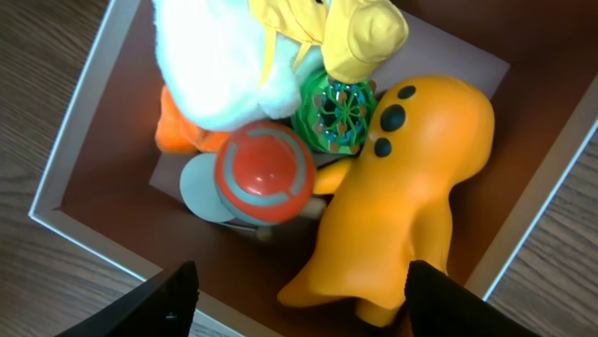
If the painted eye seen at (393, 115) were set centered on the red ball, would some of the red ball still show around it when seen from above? yes
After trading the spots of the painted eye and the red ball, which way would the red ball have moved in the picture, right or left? right
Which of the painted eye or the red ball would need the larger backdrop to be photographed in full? the red ball
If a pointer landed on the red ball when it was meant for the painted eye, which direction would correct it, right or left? right
